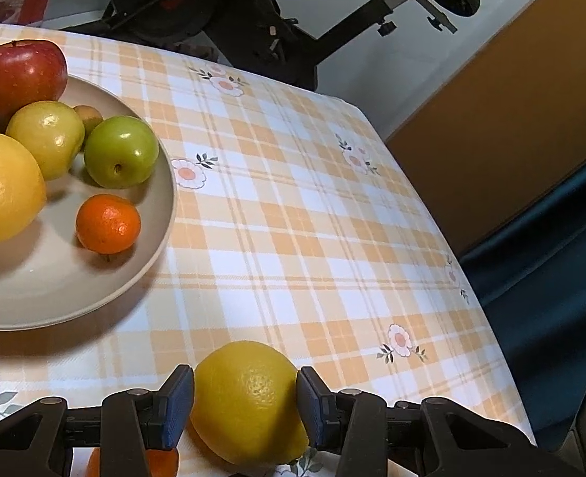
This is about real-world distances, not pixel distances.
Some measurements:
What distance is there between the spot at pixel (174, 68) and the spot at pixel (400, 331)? 33.6 cm.
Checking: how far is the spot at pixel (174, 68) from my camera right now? 36.9 cm.
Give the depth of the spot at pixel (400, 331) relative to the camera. 32.7 cm.
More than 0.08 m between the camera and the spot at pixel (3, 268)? Yes.
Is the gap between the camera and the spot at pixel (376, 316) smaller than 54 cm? Yes.
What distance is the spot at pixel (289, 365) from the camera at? 16.8 cm.
